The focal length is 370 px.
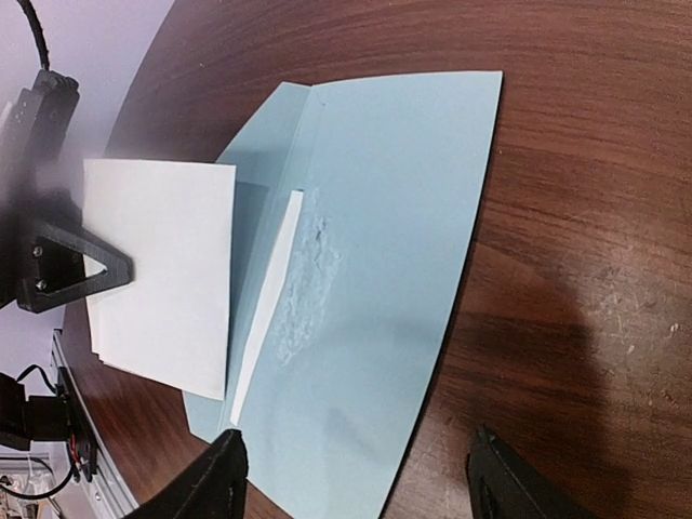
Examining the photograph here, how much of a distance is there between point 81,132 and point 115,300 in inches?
18.03

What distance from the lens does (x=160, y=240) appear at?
177 millimetres

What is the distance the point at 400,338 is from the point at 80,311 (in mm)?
464

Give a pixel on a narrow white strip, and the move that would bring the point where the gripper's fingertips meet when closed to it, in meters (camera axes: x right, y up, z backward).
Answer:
[266,303], offset (-0.044, 0.032, -0.088)

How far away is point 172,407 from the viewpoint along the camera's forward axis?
222 millimetres

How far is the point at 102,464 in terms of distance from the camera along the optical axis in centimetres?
30.0

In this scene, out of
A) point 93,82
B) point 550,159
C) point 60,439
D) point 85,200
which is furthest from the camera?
point 93,82

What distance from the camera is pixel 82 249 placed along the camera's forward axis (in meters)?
0.168

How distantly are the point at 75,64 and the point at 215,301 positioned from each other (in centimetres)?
55.6

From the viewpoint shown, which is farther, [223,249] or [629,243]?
[223,249]

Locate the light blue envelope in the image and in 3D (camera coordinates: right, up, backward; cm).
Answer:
(378, 249), at (1.1, 0.3, -15.0)

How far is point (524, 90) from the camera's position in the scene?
0.414 feet

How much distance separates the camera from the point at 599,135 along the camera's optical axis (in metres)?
0.107

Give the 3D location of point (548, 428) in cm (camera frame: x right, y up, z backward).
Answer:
(6.5, -5.7, -10.0)

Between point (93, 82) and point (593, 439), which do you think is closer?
point (593, 439)

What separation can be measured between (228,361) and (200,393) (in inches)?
1.10

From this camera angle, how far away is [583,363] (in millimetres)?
99

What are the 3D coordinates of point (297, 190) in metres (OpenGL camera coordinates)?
(-0.027, 0.034, -0.183)

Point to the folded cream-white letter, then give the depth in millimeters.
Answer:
(162, 270), 181 millimeters

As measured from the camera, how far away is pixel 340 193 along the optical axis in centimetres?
16.7
